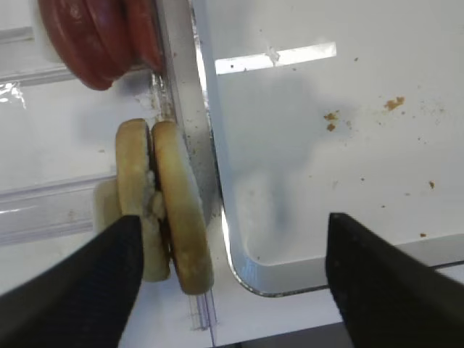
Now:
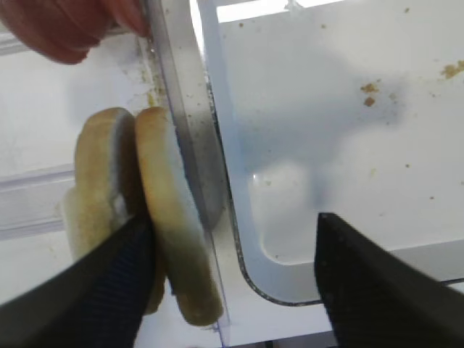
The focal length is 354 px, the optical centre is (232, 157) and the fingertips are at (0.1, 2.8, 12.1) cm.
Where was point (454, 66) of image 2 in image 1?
[394, 101]
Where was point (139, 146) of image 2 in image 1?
[156, 143]
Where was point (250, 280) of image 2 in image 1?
[237, 273]
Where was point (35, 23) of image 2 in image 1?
[83, 57]
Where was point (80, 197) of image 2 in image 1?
[122, 171]
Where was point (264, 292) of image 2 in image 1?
[249, 284]
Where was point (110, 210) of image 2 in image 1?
[145, 179]
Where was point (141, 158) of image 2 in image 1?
[158, 150]
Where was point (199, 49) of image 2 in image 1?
[201, 82]
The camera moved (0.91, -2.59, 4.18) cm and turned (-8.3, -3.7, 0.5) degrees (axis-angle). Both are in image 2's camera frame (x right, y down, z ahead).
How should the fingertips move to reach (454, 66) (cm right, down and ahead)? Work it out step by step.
Same point in image 1: (394, 101)
Lens distortion: small
With the camera's turn undone = (394, 101) rotated by (8.3, 3.7, -0.5) degrees = (428, 42)
Disparity in x = 428 - 454 = -26 px
Pixels from centre = 428 - 232 = 196 px
Depth = (focal length · move right - pixels from centre · move ahead) / disparity = (354 · 0.91 - 196 · 4.18) / (-26) = (322.14 - 819.28) / (-26) = -497.14 / (-26) = 19.1 cm
Right of the camera ≈ 11.8 cm
Down from the camera ≈ -4.9 cm
Offset = (right, down, depth) - fingertips = (11.8, -4.9, 19.1) - (0.1, 2.8, 12.1) = (11.7, -7.7, 7.0) cm
Between the fingers? no
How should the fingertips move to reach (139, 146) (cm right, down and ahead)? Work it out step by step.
Same point in image 1: (156, 143)
Lens distortion: small
With the camera's turn undone = (156, 143) rotated by (8.3, 3.7, -0.5) degrees = (178, 92)
Disparity in y = 92 - 146 = -54 px
Pixels from centre = 92 - 157 = -65 px
Depth = (focal length · move down - pixels from centre · move ahead) / disparity = (354 · (-2.59) - (-65) · 4.18) / (-54) = (-916.86 - (-271.7)) / (-54) = -645.16 / (-54) = 11.9 cm
Right of the camera = (x - centre x) · depth / focal length = (139 - 232) · 11.9 / 354 = -3.1 cm
Down from the camera = (y - centre y) · depth / focal length = (146 - 157) · 11.9 / 354 = -0.4 cm
Offset = (right, down, depth) - fingertips = (-3.1, -0.4, 11.9) - (0.1, 2.8, 12.1) = (-3.2, -3.2, -0.2) cm
Between the fingers? no
